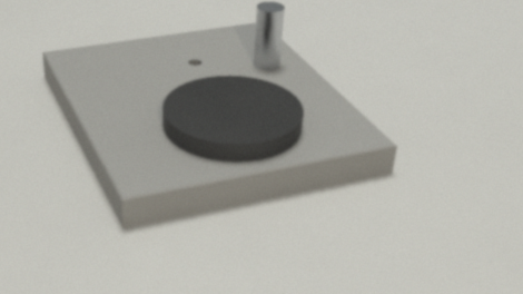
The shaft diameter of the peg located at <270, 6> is 0.9 cm.
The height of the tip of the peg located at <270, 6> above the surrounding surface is 2.1 cm.
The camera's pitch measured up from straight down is 59°.
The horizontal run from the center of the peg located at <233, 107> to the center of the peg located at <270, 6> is 4.4 cm.
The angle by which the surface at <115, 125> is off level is 0°.
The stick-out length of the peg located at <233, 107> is 0.6 cm.
